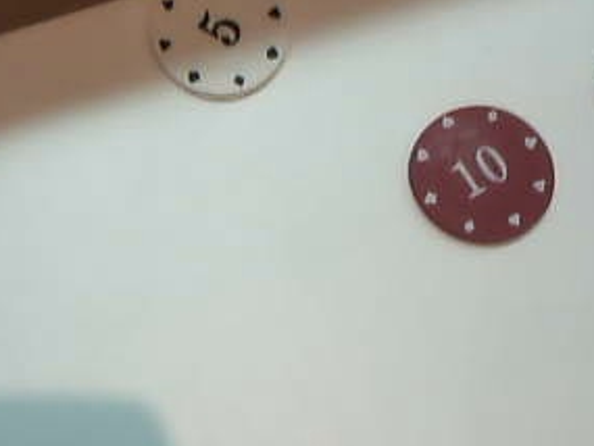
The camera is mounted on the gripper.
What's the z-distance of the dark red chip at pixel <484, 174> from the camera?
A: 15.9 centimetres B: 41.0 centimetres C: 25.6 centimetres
C
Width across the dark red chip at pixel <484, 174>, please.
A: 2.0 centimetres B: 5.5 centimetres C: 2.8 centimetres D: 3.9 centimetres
D
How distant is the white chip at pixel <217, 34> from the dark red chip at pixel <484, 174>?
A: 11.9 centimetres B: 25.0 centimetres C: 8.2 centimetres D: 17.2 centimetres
C
